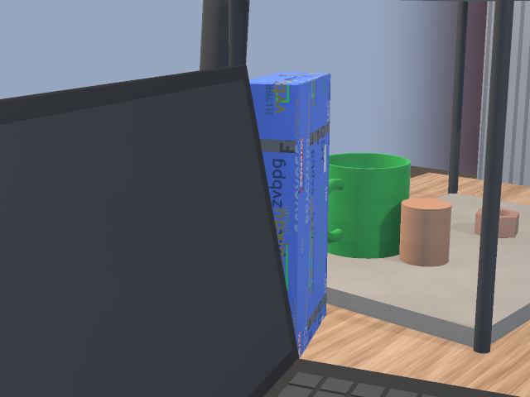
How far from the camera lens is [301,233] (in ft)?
1.714

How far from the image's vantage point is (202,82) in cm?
43.3

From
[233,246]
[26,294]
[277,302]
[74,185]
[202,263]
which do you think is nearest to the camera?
[26,294]

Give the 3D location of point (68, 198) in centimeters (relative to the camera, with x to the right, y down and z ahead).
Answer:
(-7.8, 0.0, 31.9)

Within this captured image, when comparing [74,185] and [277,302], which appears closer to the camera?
[74,185]

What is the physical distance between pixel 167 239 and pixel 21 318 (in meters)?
0.106

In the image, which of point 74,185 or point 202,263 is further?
point 202,263

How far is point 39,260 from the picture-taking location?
0.300 metres

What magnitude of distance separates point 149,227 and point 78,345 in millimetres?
73

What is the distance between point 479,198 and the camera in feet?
3.088

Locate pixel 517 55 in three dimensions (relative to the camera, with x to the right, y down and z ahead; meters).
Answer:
(0.391, -0.222, 1.248)

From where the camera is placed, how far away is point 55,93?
32.0 cm

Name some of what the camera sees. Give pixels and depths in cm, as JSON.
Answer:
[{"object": "cylinder", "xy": [425, 231], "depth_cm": 68.4}]

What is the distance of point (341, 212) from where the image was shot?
2.334 feet

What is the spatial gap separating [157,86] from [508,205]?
2.019 ft

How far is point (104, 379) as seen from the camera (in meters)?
0.329

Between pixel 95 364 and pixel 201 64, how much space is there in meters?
0.431

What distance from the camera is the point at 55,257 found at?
30.8 centimetres
